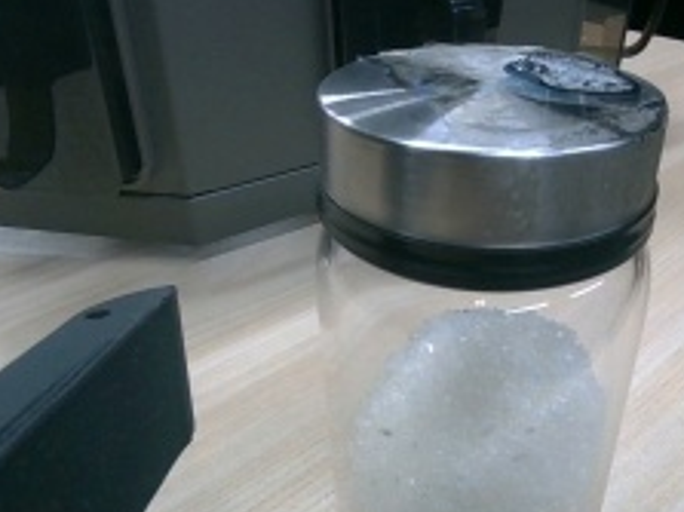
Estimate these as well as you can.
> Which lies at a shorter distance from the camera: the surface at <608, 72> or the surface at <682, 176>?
The surface at <608, 72>
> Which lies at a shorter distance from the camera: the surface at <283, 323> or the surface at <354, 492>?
The surface at <354, 492>
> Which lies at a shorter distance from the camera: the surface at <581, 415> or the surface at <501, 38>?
The surface at <581, 415>
